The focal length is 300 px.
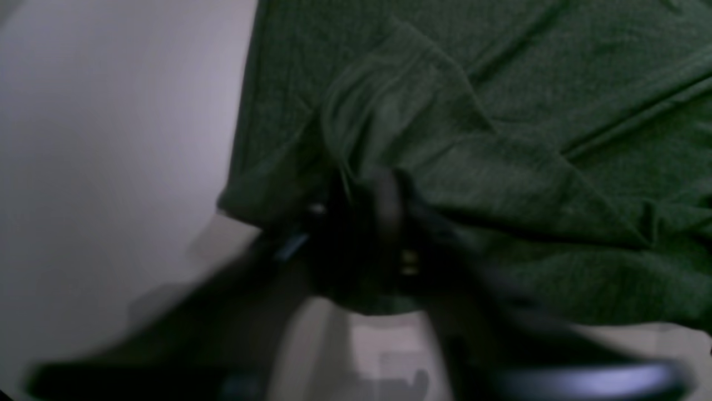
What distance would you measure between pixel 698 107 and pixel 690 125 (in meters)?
0.016

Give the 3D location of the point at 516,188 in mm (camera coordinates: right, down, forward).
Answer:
(74, -7, 144)

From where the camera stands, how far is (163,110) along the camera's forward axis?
164mm

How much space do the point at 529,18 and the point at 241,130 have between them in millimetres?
174

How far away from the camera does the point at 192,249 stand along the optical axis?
15.3 centimetres

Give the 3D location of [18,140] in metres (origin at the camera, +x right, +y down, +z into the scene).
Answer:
(-0.189, -0.035, 0.162)

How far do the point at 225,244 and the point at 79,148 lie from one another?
9.8cm

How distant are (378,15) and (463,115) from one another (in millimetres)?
78

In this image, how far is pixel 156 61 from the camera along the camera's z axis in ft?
0.555

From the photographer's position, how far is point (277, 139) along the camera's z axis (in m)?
0.159

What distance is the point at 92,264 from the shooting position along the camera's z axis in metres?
0.151

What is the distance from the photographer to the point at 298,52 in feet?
0.561

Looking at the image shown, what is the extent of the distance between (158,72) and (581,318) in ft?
0.823

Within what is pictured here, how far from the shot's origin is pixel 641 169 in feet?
0.515

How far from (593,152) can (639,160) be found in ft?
0.083

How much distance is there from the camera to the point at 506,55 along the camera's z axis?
0.546 ft

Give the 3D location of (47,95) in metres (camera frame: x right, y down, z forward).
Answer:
(-0.176, -0.061, 0.166)

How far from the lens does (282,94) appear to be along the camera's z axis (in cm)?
16.6
